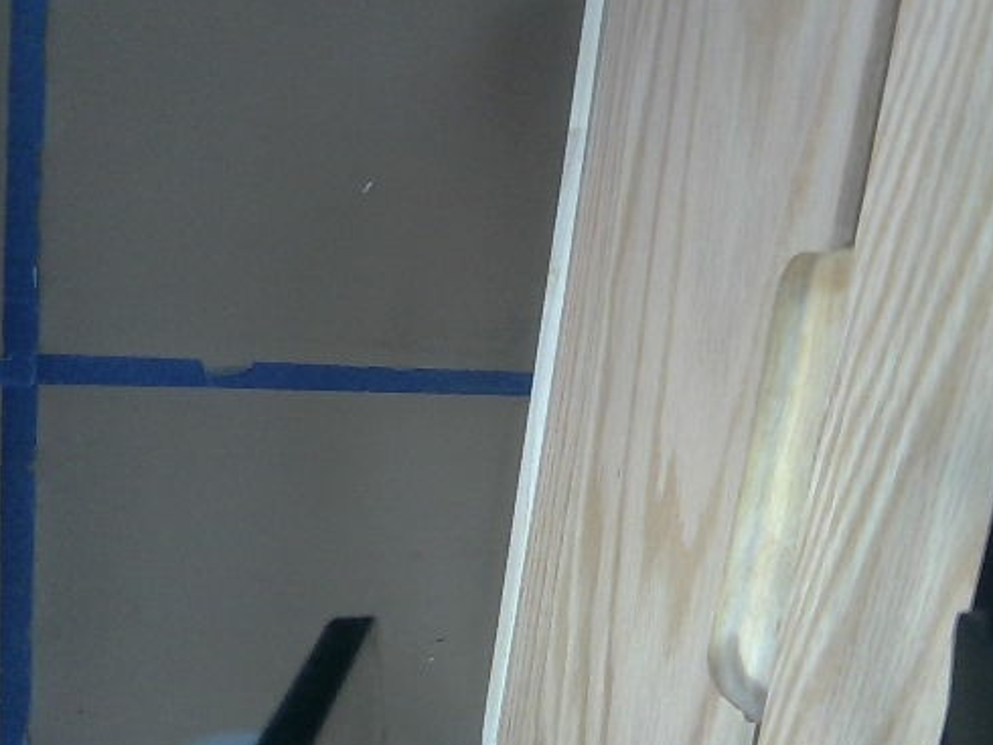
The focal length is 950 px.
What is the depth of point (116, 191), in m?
0.301
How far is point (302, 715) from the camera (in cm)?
11.6
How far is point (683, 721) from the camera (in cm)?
28.1
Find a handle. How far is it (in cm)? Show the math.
Location: (807, 326)
Endpoints: (736, 704), (820, 254)
Apparent span = √((820 − 736)² + (704 − 254)²) = 458 px
Real span ≈ 12.3 cm
Depth = focal length × real span / apparent span = 950 × 12.3 / 458 = 25.5 cm
